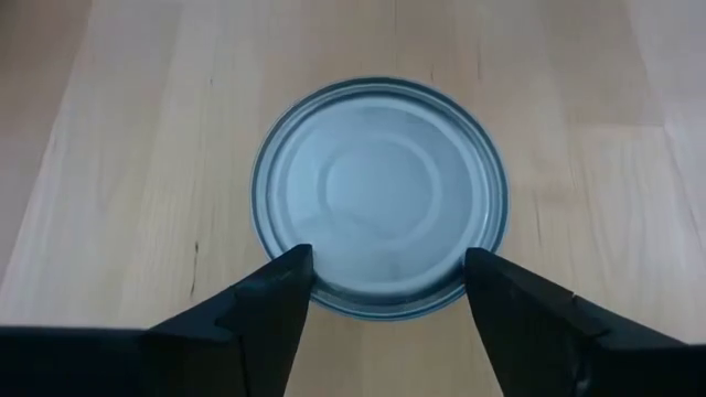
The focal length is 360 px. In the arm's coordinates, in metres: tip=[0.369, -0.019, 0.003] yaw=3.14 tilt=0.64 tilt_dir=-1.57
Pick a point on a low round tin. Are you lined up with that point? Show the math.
Low round tin: pixel (378, 193)
Where the gripper would land if lowered vertically: (388, 264)
Error right in the image ≈ -0.002 m
Error up in the image ≈ 0.022 m
Image right, in the arm's axes = (cos(yaw), sin(yaw)) = (cos(3.14), sin(3.14)) = (-1.000, 0.002)
Image up, in the arm's axes = (-sin(yaw), cos(yaw)) = (-0.002, -1.000)
Move = error right × image right + error up × image up = -0.002 × (-1.000, 0.002) + 0.022 × (-0.002, -1.000) = (0.002, -0.022) m
Target = tip + move = (0.369, -0.019) + (0.002, -0.022) = (0.371, -0.041) m
Length of the move = √(0.002² + (-0.022)²) = 0.022 m
Lined up (within 0.02 m)? 0.022 ≥ 0.02, so no
